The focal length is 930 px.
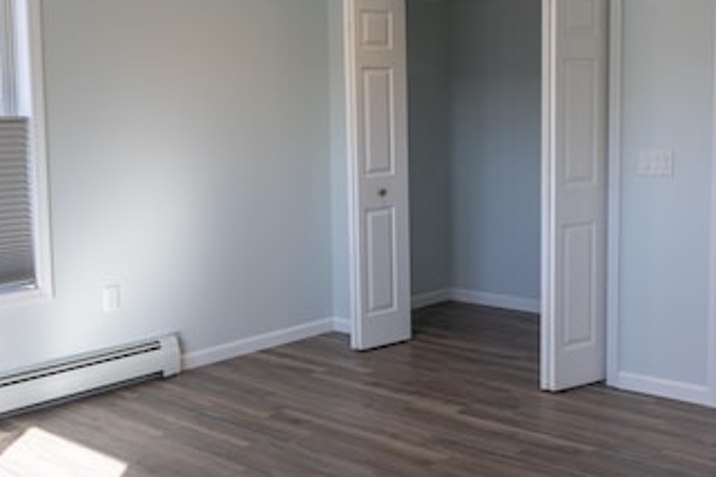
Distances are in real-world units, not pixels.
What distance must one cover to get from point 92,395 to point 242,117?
5.66ft

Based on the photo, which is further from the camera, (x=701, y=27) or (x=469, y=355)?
(x=469, y=355)

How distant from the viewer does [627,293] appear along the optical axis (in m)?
4.57

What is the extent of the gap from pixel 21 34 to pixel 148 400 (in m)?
1.85

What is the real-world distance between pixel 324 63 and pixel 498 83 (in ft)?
4.56

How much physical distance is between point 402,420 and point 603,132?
171 centimetres

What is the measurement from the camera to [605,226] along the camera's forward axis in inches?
181

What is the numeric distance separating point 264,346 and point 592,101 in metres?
2.37

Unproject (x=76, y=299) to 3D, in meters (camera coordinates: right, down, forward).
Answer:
(-1.39, 0.30, 4.62)

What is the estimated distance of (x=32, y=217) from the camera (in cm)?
443

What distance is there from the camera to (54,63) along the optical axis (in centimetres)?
439

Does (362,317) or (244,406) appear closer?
(244,406)

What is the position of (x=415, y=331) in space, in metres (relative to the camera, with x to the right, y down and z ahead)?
(0.37, 0.58, 5.89)

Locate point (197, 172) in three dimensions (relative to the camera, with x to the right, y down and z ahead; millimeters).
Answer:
(-877, -363, 5070)

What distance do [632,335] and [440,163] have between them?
246 cm

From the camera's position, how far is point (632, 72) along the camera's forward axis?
442 centimetres

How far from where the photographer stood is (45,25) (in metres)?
4.34

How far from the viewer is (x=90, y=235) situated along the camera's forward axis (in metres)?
4.63

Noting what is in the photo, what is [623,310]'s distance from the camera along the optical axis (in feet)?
15.1

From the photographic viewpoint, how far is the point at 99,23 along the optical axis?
14.9ft

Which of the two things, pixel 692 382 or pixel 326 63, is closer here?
pixel 692 382
